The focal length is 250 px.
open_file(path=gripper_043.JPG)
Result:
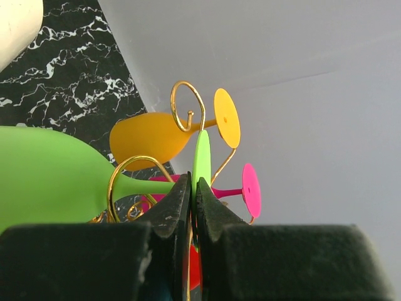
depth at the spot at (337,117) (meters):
0.591
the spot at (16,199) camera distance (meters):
0.135
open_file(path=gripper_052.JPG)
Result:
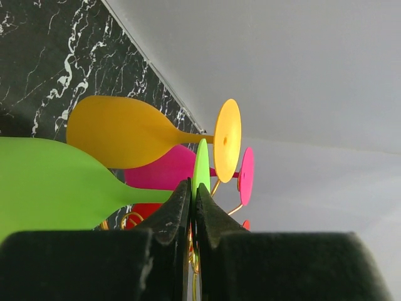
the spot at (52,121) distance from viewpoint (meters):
0.425
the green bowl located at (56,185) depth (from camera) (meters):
0.150
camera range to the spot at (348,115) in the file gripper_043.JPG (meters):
0.582
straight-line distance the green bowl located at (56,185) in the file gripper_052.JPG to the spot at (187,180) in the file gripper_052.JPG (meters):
0.082
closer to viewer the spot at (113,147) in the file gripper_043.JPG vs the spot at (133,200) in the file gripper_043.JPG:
spot at (113,147) in the file gripper_043.JPG
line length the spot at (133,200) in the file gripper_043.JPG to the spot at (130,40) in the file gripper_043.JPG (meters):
0.425
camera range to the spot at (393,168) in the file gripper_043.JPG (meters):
0.594
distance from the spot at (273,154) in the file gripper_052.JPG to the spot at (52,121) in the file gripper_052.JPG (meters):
0.841
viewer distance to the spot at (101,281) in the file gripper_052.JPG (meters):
0.029
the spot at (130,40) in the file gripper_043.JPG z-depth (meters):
0.656
